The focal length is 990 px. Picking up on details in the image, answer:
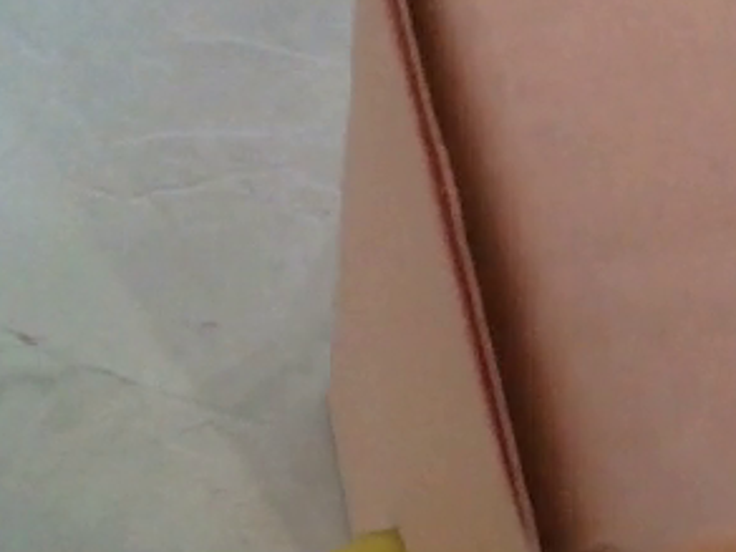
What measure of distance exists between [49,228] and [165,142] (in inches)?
0.87

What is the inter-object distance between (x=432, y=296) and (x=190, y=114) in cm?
9.6

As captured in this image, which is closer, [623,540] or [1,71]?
[623,540]

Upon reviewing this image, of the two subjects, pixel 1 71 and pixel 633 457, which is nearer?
pixel 633 457

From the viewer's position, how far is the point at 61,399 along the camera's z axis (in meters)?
0.14

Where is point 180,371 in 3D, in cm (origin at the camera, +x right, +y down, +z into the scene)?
(-2.6, 1.3, 14.2)

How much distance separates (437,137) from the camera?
6.9cm

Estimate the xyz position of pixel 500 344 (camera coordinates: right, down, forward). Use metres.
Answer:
(0.009, 0.004, 0.064)

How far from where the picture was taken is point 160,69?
161 millimetres

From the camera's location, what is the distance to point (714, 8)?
7.1 cm

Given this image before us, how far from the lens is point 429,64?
0.07 m

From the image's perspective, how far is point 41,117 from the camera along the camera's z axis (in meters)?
0.15

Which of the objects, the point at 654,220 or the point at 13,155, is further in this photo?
the point at 13,155

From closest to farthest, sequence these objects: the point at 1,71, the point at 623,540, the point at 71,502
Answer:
1. the point at 623,540
2. the point at 71,502
3. the point at 1,71

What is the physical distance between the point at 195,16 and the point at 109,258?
0.151 feet

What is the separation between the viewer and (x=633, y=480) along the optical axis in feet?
0.19

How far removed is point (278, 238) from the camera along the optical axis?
15.3 centimetres

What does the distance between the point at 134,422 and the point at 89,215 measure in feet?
0.10

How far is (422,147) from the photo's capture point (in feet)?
0.23

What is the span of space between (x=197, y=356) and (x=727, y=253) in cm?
9.4

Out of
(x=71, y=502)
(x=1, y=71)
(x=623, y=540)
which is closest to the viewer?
(x=623, y=540)

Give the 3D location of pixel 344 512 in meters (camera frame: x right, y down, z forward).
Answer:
(-0.003, 0.032, 0.138)
